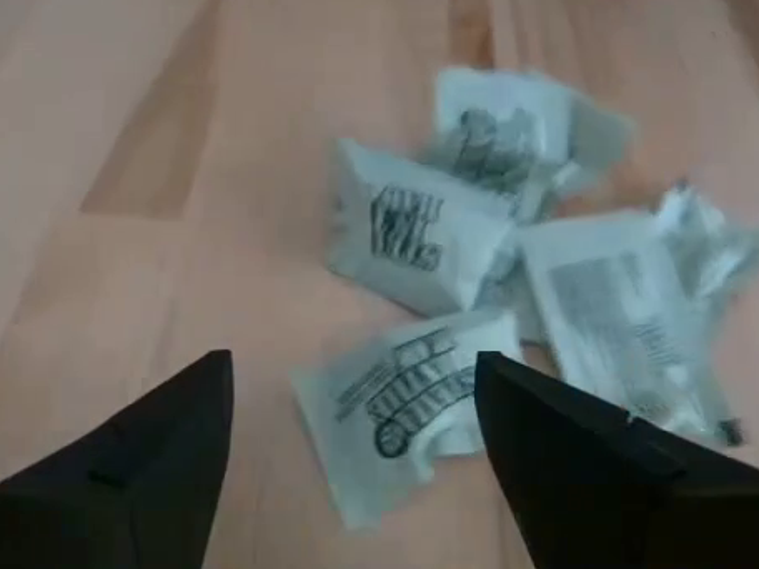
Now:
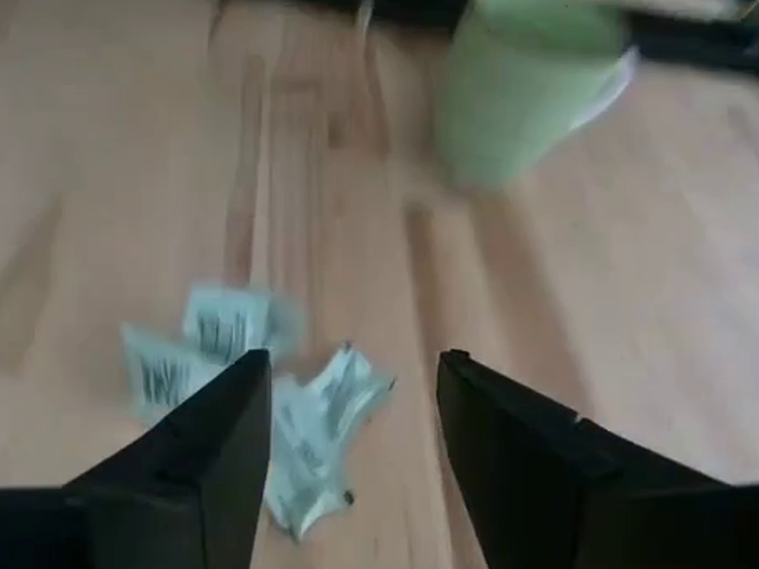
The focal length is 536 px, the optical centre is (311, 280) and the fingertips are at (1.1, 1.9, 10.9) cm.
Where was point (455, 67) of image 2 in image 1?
out of view
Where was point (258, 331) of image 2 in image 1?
[558, 137]
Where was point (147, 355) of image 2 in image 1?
[374, 181]
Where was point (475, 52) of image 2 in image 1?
out of view
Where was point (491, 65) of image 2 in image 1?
out of view
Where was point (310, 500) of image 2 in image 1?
[655, 415]
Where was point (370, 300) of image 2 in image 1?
[698, 121]
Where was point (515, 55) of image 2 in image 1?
out of view
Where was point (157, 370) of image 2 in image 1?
[389, 202]
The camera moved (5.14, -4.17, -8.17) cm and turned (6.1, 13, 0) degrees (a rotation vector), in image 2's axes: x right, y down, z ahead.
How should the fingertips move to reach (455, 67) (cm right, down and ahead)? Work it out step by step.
In image 1: out of view, so can't triangulate
Estimated depth ≈ 30.6 cm
Right of the camera = (x - centre x) · depth / focal length = (455 - 311) · 30.6 / 536 = 8.2 cm
Down from the camera = (y - centre y) · depth / focal length = (67 - 280) · 30.6 / 536 = -12.2 cm
From the fingertips = (right, down, depth) - fingertips = (8.2, -12.2, 30.6) - (1.1, 1.9, 10.9) = (7.1, -14.1, 19.7) cm
Would the fingertips close on that exact spot? no
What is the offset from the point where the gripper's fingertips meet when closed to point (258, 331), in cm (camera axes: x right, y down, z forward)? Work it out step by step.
In image 1: (558, 137)
Lens distortion: small
Corrected for the turn = (558, 137) rotated by (-6.1, -13, 0) degrees = (419, 205)
Shift in x = 419 - 258 = 161 px
Pixels from centre = 419 - 311 = 108 px
Depth = (focal length · move right - pixels from centre · move ahead) / shift = (536 · 5.14 - 108 · (-8.17)) / 161 = (2755.04 - (-882.36)) / 161 = 3637.4 / 161 = 22.6 cm
Right of the camera = (x - centre x) · depth / focal length = (258 - 311) · 22.6 / 536 = -2.2 cm
Down from the camera = (y - centre y) · depth / focal length = (331 - 280) · 22.6 / 536 = 2.2 cm
From the fingertips = (right, down, depth) - fingertips = (-2.2, 2.2, 22.6) - (1.1, 1.9, 10.9) = (-3.3, 0.3, 11.7) cm
Would the fingertips close on that exact spot? no
